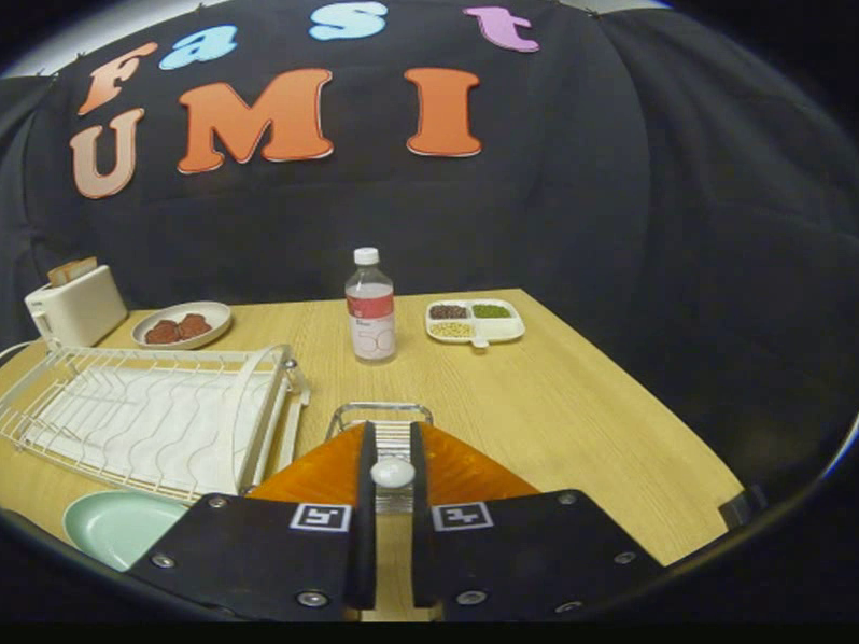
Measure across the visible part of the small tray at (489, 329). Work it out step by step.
Actual span ~ 15.8 cm
Edges: (425, 323), (523, 323)
Apparent span = 523 - 425 = 98 px
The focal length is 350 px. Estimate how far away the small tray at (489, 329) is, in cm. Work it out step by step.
Distance from the camera = focal length * actual span / apparent span = 350 * 15.8 / 98 = 56.4 cm
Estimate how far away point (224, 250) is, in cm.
70.6
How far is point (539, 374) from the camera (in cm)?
41.8
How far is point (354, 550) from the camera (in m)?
0.06
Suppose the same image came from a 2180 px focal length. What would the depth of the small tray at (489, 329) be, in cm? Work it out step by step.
Distance from the camera = focal length * actual span / apparent span = 2180 * 15.8 / 98 = 351.5 cm
